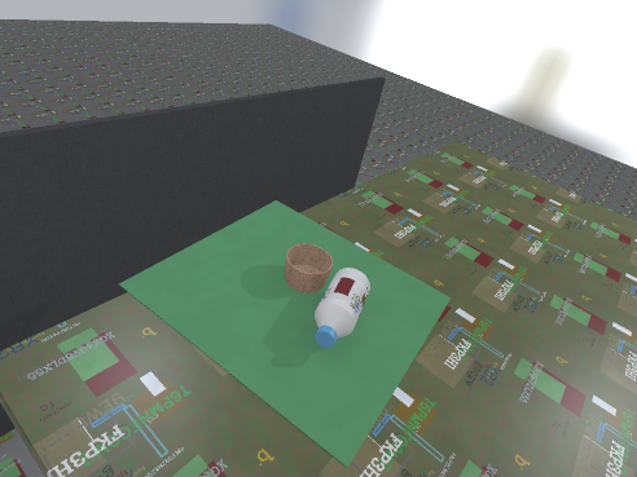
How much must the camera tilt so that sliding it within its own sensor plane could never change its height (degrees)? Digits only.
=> 55
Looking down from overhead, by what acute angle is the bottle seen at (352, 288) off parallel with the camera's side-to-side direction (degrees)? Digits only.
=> 69
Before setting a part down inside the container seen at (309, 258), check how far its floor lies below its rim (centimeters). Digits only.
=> 4
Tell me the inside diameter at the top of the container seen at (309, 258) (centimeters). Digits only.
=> 8
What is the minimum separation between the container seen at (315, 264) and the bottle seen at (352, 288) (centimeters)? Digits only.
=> 1
